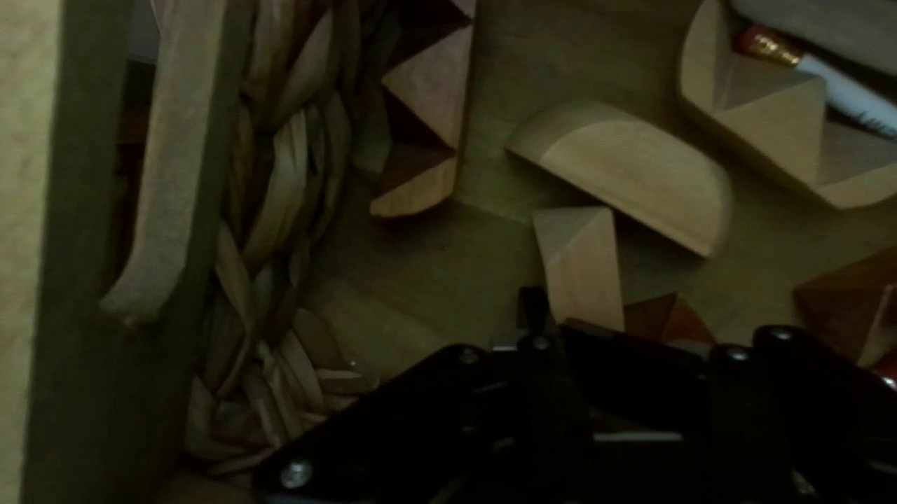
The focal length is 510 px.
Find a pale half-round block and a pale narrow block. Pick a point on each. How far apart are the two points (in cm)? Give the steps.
Pale half-round block: pixel (624, 176), depth ≈ 13.9 cm
Pale narrow block: pixel (581, 273), depth ≈ 14.1 cm
Offset in the image plane ≈ 2.9 cm
Depth offset = 14.1 - 13.9 = 0.2 cm
Distance = sqrt(offset in the image plane^2 + depth offset^2) = sqrt(2.9^2 + 0.2^2) = 2.9 cm
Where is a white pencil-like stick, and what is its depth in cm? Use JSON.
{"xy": [841, 91], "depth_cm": 13.9}
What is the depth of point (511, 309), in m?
0.178
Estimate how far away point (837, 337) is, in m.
0.160
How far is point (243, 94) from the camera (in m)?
0.104
